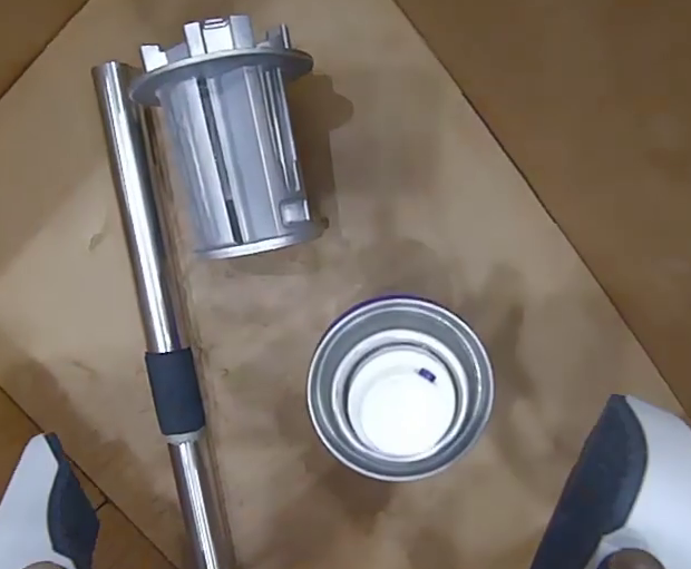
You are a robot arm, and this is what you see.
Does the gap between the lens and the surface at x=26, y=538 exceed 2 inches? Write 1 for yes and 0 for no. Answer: 1
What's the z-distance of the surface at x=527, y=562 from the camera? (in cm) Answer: 22.3 centimeters
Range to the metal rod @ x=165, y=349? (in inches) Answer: 8.1 inches
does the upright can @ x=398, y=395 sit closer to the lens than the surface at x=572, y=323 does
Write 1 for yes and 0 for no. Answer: 1
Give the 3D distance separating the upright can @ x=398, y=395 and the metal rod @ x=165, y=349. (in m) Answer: 0.123 meters
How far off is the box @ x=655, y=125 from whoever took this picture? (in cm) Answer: 12.0 centimeters
